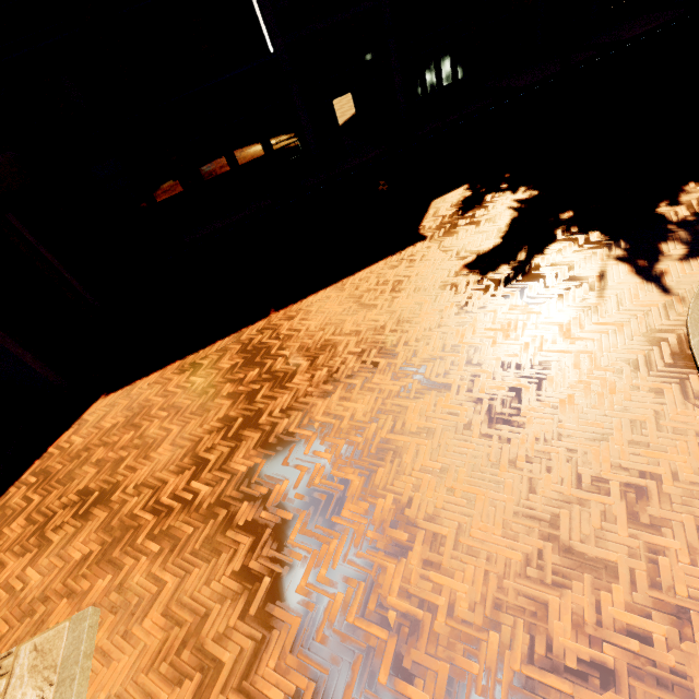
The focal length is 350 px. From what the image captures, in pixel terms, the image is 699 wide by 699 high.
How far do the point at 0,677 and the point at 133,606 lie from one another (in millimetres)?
1439

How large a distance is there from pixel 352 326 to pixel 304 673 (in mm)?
4831

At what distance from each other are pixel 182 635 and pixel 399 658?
7.57ft

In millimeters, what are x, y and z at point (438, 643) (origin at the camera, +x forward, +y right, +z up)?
(3029, 772, -2551)

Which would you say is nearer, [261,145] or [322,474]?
[322,474]

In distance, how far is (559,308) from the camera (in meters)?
5.34

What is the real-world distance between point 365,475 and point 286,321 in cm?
401

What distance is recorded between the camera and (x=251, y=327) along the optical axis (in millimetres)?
7645

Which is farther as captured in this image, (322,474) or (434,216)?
(434,216)

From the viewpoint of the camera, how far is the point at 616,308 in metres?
5.02

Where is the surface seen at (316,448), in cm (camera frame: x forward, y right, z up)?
(486, -46, -138)

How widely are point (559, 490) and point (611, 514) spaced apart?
438mm

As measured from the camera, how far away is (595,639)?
9.07 feet

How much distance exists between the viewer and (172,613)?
12.7 feet

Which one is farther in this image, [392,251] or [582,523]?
[392,251]

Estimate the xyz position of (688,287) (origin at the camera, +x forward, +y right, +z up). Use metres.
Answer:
(4.89, 4.75, 0.86)

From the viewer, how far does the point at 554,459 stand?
382cm

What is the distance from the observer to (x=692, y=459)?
3.43 meters

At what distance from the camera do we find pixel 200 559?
4.22 m

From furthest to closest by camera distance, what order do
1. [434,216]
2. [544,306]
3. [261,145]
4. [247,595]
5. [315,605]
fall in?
[261,145], [434,216], [544,306], [247,595], [315,605]

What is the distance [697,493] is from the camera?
3.23 meters

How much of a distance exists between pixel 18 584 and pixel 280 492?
3.85m

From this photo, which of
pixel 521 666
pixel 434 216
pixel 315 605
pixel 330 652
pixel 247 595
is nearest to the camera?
pixel 521 666
